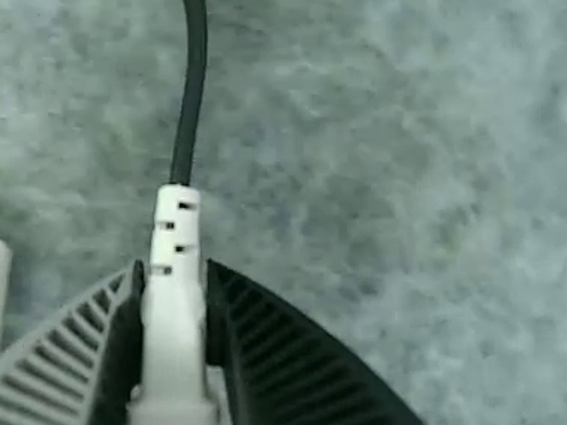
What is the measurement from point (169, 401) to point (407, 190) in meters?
0.073

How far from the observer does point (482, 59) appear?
5.96 inches

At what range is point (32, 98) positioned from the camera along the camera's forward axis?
0.131 m

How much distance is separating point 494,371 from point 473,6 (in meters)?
0.083

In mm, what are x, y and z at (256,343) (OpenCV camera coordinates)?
(-4, 19, 98)

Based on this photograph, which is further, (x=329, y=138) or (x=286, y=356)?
(x=329, y=138)

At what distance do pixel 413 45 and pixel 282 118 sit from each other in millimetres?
33

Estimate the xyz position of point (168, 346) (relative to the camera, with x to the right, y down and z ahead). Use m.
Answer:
(-0.018, 0.021, 0.109)

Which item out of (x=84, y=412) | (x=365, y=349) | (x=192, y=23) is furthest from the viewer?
(x=365, y=349)

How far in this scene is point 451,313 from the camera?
159 millimetres

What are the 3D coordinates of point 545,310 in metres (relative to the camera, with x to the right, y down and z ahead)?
(0.060, 0.022, 0.165)

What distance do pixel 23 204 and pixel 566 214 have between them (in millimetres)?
121

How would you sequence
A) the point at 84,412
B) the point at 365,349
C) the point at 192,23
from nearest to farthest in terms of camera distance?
the point at 84,412 → the point at 192,23 → the point at 365,349

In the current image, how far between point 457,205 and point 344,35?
4.6cm

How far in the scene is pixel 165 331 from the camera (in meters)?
0.110

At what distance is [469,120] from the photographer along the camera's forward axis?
153 millimetres

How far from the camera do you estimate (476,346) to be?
16.2 cm

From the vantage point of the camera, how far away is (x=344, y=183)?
5.84 inches

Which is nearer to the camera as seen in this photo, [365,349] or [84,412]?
[84,412]

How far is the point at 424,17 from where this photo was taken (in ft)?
0.482

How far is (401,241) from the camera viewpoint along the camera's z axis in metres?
0.154

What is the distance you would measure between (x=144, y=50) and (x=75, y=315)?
5.8cm

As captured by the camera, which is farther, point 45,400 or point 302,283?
point 302,283
